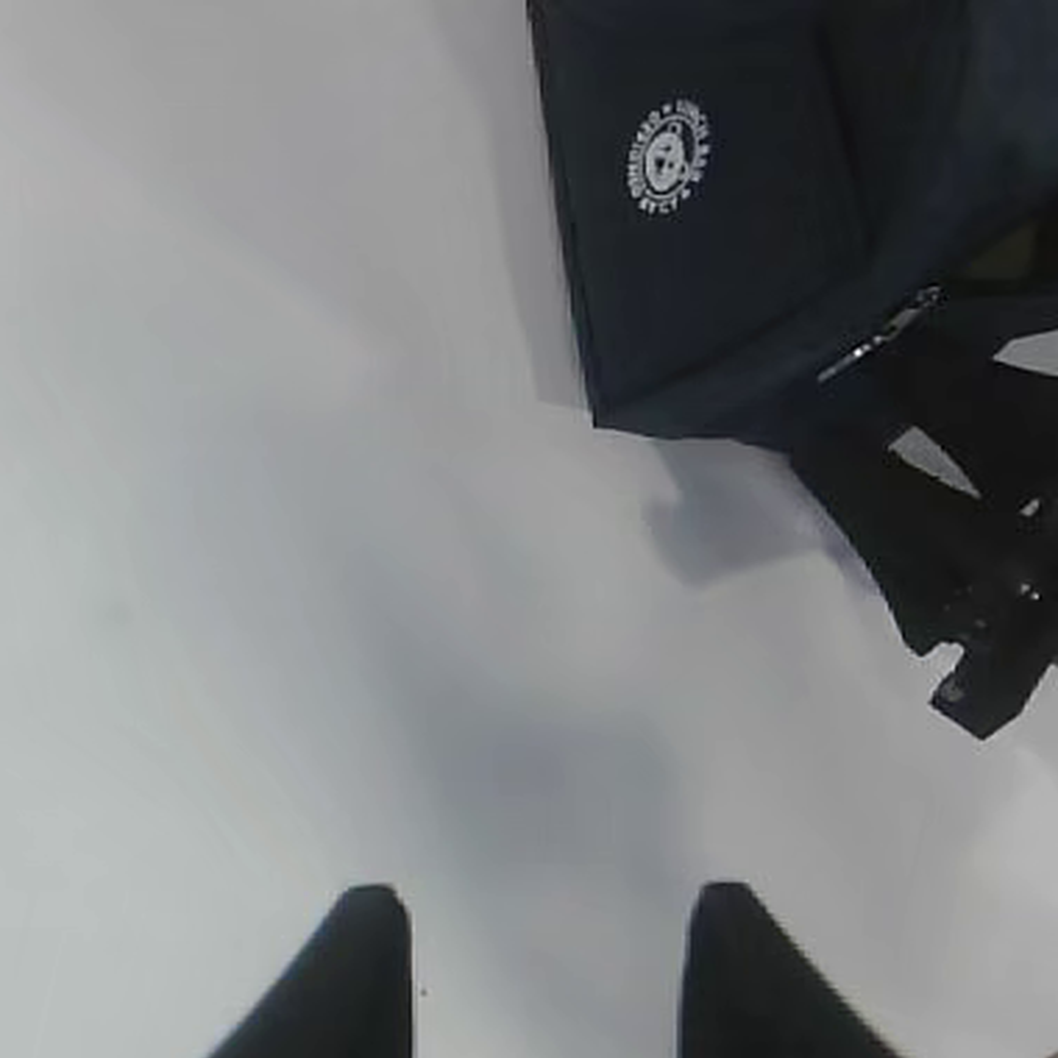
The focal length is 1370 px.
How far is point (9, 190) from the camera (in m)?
0.441
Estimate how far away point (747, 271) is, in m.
0.369
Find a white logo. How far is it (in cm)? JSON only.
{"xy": [672, 151], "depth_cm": 38.8}
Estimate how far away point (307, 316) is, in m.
0.462
